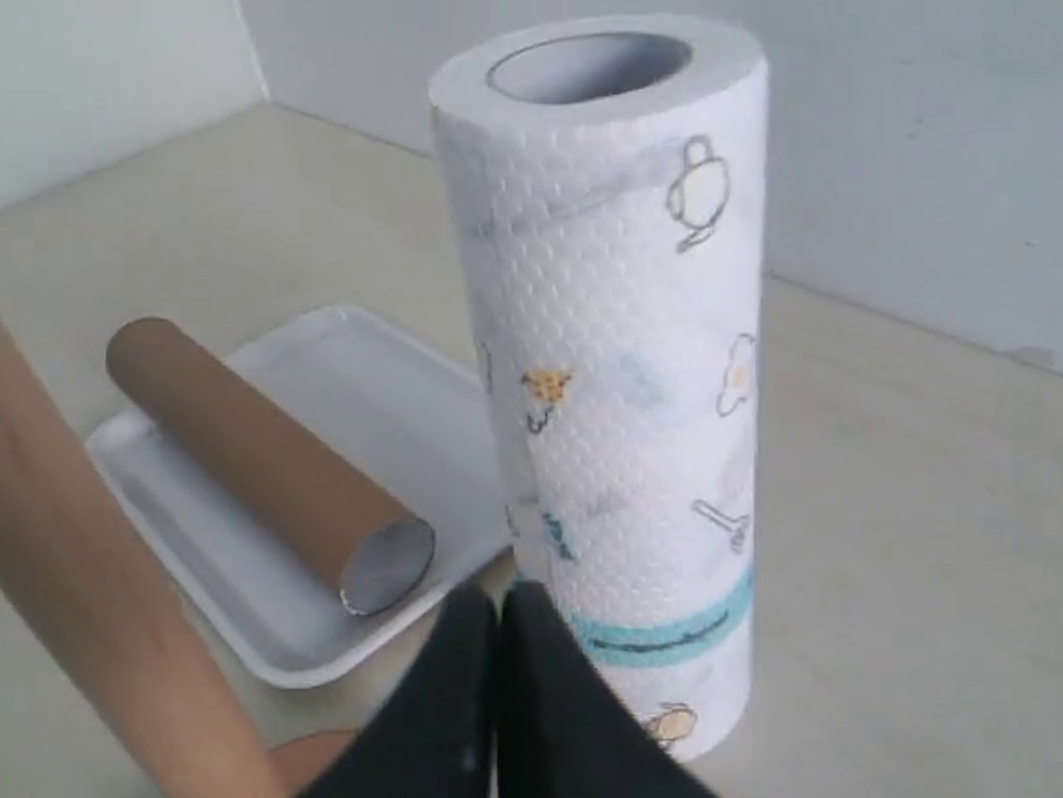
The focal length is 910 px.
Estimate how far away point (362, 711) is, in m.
0.376
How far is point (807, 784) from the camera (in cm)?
32.0
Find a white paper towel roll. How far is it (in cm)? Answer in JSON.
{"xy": [601, 140], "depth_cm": 19.9}
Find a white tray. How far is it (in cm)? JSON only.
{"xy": [394, 407], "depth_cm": 53.8}
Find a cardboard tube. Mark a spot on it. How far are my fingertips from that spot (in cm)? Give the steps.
Where the fingertips would meet: at (501, 651), depth ≈ 12.0 cm
Cardboard tube: at (342, 524), depth ≈ 39.9 cm
Forward = object depth − fingertip depth = 39.9 − 12.0 = 27.9 cm
Right of the fingertips ≈ -7.1 cm
Down from the fingertips ≈ 1.9 cm
Straight-line distance = √(forward² + right² + down²) = √(27.9² + (-7.1)² + 1.9²) = 28.9 cm
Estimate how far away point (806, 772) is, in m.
0.324
